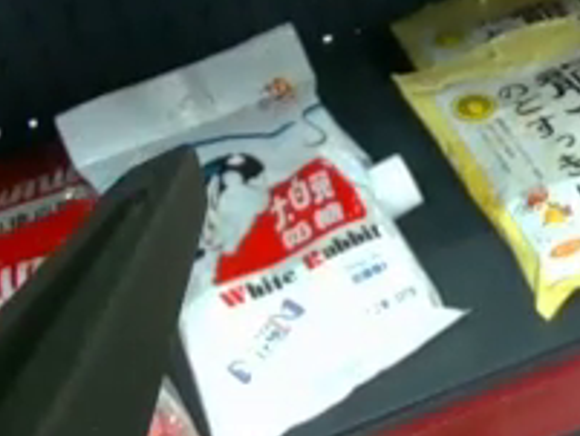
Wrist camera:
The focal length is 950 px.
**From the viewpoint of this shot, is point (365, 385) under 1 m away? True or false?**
true

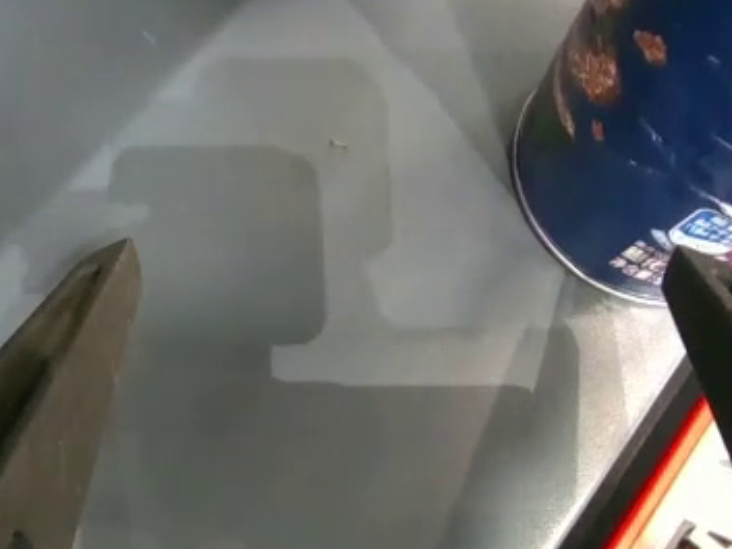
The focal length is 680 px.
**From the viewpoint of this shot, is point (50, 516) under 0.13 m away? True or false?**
true

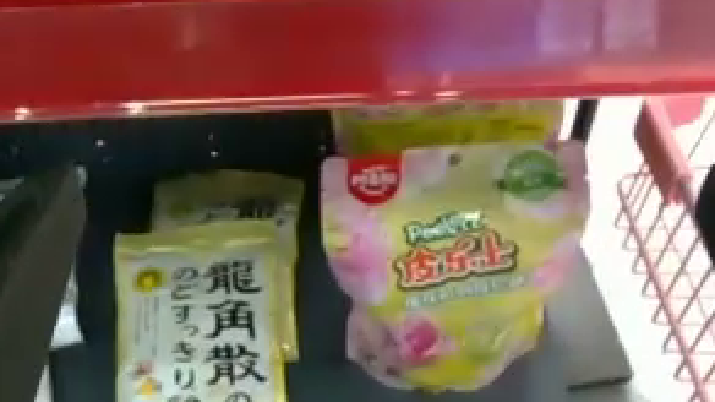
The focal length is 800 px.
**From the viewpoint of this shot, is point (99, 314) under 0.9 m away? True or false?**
true

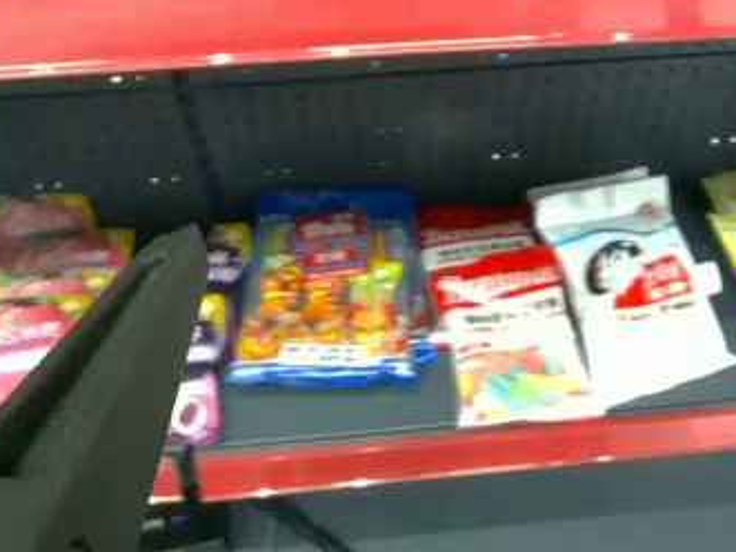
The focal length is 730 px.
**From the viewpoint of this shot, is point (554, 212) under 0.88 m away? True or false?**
true

